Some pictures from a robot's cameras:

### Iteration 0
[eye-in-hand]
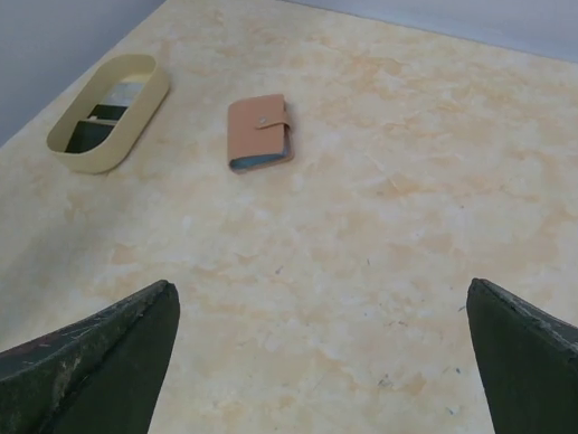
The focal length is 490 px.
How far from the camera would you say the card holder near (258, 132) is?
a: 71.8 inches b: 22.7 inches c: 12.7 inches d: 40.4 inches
b

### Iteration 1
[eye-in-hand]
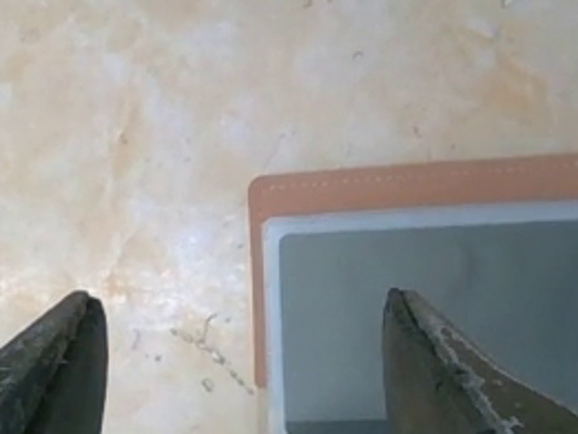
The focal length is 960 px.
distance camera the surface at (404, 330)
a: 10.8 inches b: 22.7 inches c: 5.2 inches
c
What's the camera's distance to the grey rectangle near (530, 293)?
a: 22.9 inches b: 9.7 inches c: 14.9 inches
b

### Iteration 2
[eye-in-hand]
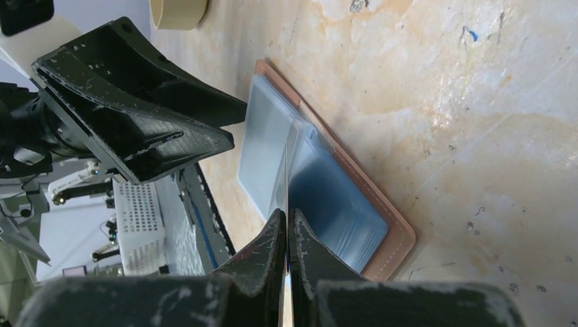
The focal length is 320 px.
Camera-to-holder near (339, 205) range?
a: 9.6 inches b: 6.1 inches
b
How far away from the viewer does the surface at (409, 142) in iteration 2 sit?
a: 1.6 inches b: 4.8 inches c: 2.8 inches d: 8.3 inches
b
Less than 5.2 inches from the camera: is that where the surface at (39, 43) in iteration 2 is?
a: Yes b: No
b
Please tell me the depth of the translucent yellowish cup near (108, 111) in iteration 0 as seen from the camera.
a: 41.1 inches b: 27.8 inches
b
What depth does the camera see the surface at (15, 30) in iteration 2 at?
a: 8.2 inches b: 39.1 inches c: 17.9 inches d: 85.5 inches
a
